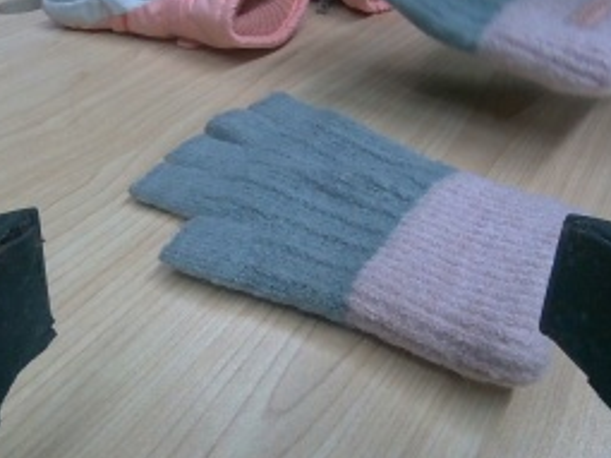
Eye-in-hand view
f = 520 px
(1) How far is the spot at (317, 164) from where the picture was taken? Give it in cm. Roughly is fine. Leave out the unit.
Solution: 21
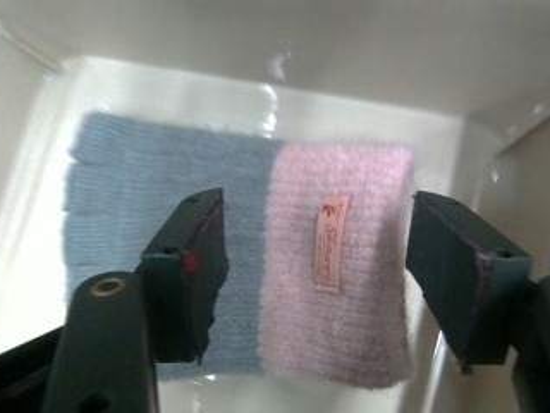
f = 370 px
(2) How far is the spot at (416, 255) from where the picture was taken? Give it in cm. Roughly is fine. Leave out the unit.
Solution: 10
